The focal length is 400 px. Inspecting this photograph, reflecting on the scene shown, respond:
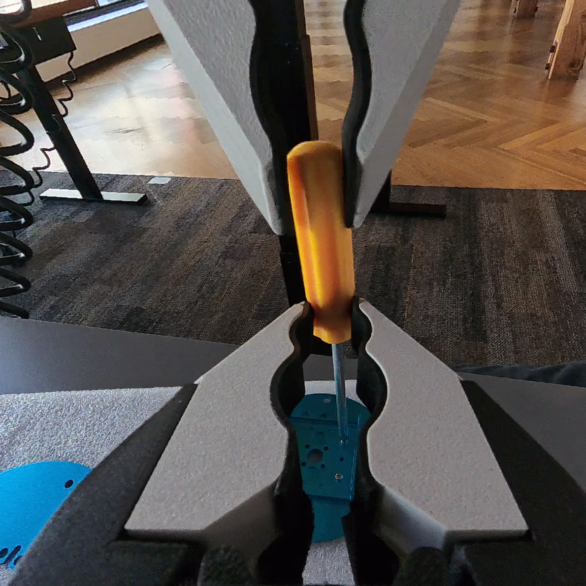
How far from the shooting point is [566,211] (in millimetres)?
1594

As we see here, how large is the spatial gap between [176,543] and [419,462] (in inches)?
1.73

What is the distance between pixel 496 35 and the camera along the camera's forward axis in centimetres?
399.4

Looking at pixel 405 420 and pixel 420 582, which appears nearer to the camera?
pixel 420 582

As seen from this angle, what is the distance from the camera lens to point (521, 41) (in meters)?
3.777

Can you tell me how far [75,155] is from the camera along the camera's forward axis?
1974 mm

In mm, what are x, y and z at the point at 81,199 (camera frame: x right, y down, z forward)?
(-1024, -431, 2177)

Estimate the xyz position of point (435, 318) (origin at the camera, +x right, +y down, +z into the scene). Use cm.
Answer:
(46.6, 9.2, 123.1)

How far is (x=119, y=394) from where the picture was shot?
251mm

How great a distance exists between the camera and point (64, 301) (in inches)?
61.10

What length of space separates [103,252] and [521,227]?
1716mm

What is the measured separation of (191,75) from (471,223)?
1.716 metres

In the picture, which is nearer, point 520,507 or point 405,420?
point 520,507

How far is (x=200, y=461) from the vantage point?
7.5 centimetres

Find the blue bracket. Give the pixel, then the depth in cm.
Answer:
(325, 452), 19.5 cm

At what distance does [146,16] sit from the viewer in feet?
16.673

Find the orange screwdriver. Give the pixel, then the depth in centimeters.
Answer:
(319,243), 11.8 centimeters

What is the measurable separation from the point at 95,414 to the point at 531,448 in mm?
241
